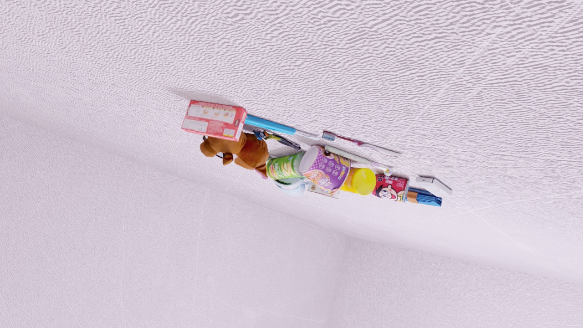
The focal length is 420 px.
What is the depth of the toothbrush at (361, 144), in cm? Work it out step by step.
Opposite edges: (322, 133), (398, 156)
Physical size across the line of sight ≈ 17.7 cm
Size in pixels = sqrt((398 - 322)^2 + (156 - 133)^2) = 79 px
Depth = focal length * physical size / size in pixels = 420 * 17.7 / 79 = 94.1 cm
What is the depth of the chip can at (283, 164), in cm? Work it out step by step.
Opposite edges: (266, 165), (300, 161)
Physical size across the line of sight ≈ 10.5 cm
Size in pixels = sqrt((300 - 266)^2 + (165 - 161)^2) = 34 px
Depth = focal length * physical size / size in pixels = 420 * 10.5 / 34 = 129.7 cm
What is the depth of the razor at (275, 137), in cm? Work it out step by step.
Opposite edges: (253, 132), (300, 145)
Physical size across the line of sight ≈ 12.6 cm
Size in pixels = sqrt((300 - 253)^2 + (145 - 132)^2) = 49 px
Depth = focal length * physical size / size in pixels = 420 * 12.6 / 49 = 108.0 cm
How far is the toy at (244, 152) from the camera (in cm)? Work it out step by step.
Opposite edges: (204, 139), (267, 159)
Physical size across the line of sight ≈ 17.2 cm
Size in pixels = sqrt((267 - 204)^2 + (159 - 139)^2) = 66 px
Depth = focal length * physical size / size in pixels = 420 * 17.2 / 66 = 109.5 cm
